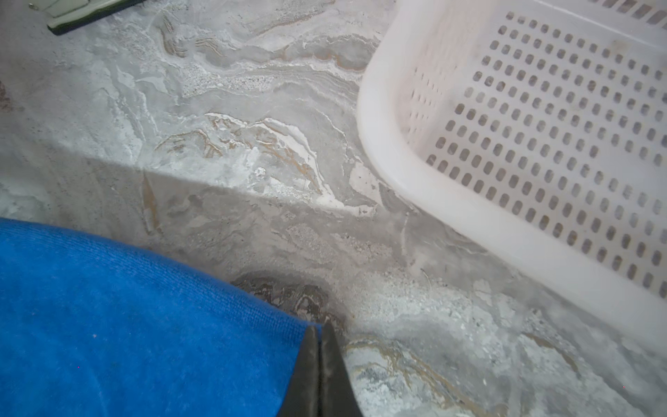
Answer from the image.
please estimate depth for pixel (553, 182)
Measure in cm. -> 17.3 cm
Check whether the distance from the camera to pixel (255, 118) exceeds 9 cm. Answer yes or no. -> Yes
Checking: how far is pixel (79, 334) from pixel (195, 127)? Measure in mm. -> 173 mm
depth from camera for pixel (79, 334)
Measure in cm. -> 17.1 cm
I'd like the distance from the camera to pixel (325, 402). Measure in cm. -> 6.0 cm
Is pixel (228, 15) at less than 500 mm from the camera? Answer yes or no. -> Yes
